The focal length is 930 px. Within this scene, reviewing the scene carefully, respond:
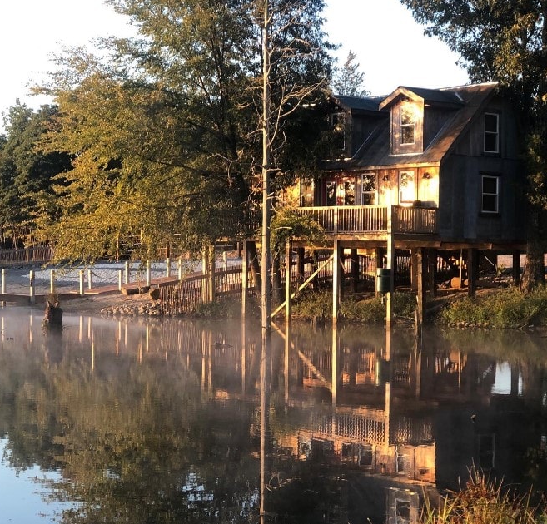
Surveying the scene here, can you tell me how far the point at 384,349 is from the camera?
29.8m

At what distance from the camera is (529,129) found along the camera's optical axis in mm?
38849

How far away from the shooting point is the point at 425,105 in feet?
125

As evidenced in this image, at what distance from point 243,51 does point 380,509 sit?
99.9ft

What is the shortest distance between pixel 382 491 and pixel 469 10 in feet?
98.6

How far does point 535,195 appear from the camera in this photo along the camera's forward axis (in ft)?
123

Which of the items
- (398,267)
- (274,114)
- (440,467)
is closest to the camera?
(440,467)

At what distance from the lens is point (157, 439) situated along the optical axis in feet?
53.3

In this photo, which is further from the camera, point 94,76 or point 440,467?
point 94,76

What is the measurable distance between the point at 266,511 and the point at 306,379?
37.7 feet

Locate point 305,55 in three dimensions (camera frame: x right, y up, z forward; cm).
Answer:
(115, 753, 3377)

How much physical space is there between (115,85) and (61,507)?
29852 mm

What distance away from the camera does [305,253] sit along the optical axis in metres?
48.7

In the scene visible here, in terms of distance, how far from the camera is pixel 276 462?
14582 mm

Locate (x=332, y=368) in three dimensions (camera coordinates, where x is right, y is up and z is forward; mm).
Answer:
(1632, -2931, 25511)

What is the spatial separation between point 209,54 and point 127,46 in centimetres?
363

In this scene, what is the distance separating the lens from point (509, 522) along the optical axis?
30.9 ft

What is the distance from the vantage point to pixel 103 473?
1385 centimetres

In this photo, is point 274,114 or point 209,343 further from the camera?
point 274,114

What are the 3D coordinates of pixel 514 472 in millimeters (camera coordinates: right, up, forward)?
(3614, -3170, 13854)

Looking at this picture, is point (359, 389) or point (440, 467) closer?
point (440, 467)

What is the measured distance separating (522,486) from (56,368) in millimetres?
15671

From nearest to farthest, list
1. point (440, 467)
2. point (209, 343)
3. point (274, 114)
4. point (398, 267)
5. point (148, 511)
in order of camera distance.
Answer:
point (148, 511), point (440, 467), point (209, 343), point (274, 114), point (398, 267)
